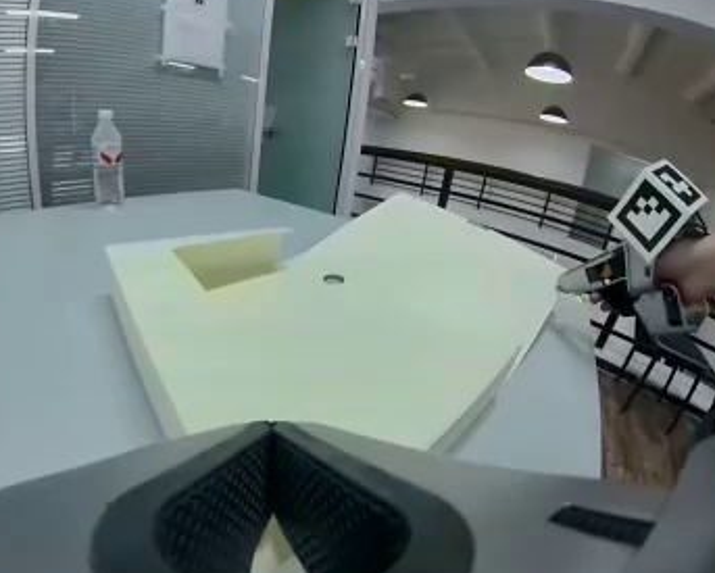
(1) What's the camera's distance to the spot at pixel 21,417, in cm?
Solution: 12.4
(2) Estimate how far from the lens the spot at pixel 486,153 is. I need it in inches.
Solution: 195.8
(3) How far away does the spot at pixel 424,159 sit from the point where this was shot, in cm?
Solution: 240.0
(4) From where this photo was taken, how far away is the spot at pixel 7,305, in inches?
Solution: 7.9
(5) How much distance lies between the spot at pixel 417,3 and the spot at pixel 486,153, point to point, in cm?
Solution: 344.4
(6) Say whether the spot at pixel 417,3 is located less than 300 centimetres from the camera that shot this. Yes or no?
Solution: Yes.
